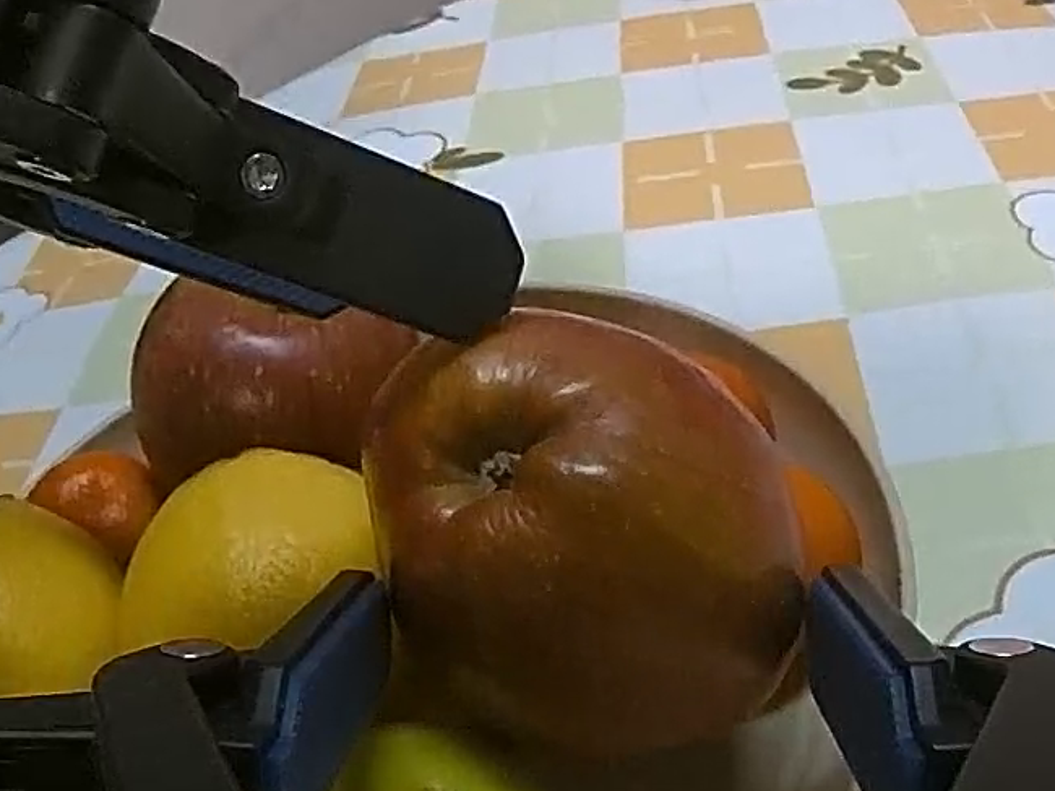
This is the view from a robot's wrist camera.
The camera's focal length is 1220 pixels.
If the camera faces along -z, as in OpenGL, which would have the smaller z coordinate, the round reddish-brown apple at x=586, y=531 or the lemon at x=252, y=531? The lemon
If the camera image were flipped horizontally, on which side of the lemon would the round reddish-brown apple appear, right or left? Left
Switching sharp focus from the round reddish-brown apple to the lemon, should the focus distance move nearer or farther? Farther
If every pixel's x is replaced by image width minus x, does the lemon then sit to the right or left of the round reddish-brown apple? Right
